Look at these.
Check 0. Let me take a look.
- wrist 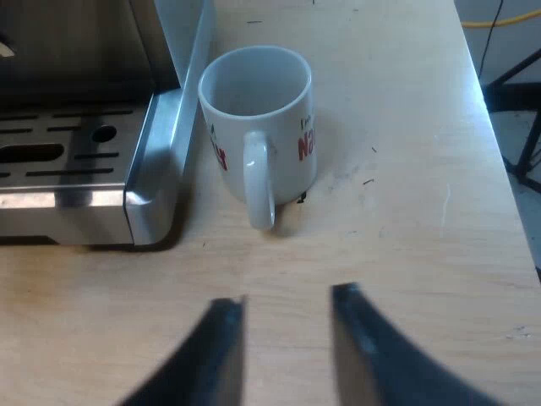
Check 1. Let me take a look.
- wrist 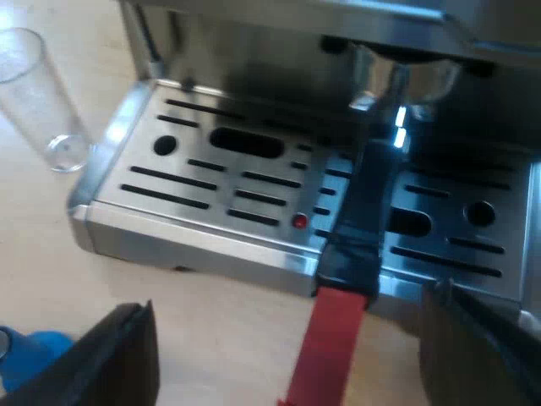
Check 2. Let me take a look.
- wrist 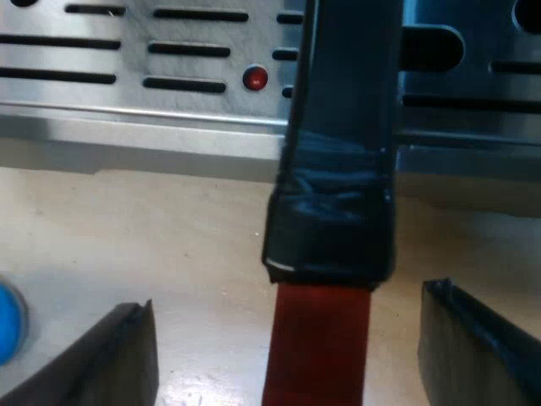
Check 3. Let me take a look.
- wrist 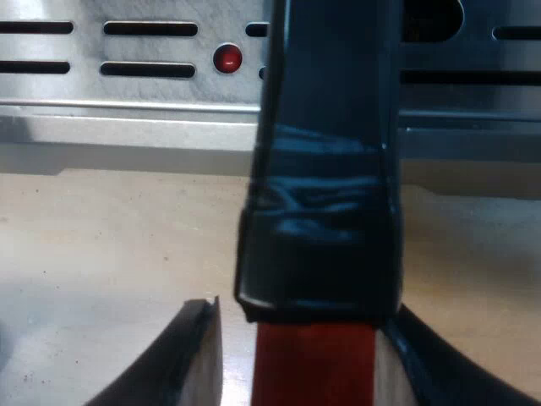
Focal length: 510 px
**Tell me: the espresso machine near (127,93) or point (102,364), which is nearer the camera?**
the espresso machine near (127,93)

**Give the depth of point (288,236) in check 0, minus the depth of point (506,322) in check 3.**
7 inches

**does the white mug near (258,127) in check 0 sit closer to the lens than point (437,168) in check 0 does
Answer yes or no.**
yes

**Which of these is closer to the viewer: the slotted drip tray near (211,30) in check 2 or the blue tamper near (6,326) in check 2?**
the slotted drip tray

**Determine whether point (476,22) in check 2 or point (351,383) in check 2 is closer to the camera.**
point (351,383) in check 2

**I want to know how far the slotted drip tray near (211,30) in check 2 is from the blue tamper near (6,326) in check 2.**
~7 inches

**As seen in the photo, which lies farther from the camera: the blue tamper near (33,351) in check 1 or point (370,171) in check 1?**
the blue tamper near (33,351) in check 1

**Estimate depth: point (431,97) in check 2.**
~8 inches

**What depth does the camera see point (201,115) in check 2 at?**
~9 inches

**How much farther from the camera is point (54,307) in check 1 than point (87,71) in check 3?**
7 inches

